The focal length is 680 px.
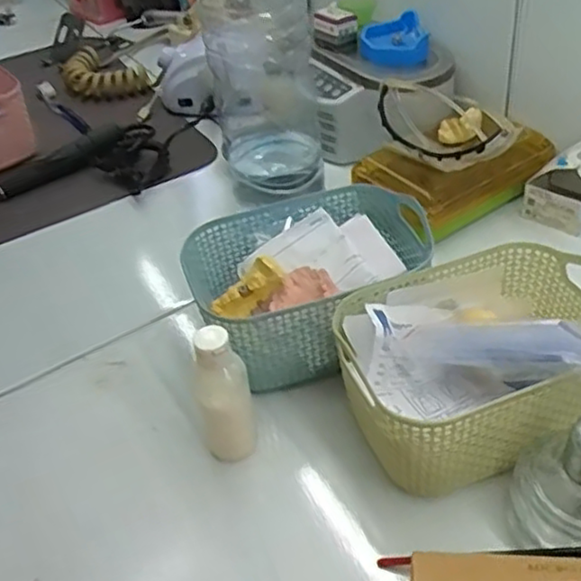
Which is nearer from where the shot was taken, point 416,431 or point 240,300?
point 416,431

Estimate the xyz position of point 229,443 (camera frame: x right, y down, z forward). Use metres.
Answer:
(-0.039, 0.098, 0.446)

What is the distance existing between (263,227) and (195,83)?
35.2 cm

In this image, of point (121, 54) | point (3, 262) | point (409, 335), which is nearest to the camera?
point (409, 335)

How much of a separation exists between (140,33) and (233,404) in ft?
2.628

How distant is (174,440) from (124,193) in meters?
0.324

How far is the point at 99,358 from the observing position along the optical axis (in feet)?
1.795

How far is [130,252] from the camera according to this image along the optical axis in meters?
0.728

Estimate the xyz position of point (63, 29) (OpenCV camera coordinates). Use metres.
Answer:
(-0.333, -0.384, 0.994)

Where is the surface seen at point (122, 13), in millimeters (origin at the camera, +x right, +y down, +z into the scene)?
(-289, -479, 1163)

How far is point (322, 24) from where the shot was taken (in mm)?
689

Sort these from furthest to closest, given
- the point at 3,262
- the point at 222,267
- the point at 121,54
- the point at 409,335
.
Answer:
1. the point at 121,54
2. the point at 3,262
3. the point at 222,267
4. the point at 409,335

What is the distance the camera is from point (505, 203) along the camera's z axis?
0.619 m

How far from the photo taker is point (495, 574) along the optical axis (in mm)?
341

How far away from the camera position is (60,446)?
1.635 feet

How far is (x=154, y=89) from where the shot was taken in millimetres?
865

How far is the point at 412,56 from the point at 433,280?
31.2 centimetres

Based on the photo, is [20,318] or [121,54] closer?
[20,318]

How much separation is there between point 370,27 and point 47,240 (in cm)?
40.0

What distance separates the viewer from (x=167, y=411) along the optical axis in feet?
1.642

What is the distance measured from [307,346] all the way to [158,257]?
32.8 cm

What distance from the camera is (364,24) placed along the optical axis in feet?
2.309

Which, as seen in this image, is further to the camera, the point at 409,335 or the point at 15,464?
the point at 15,464
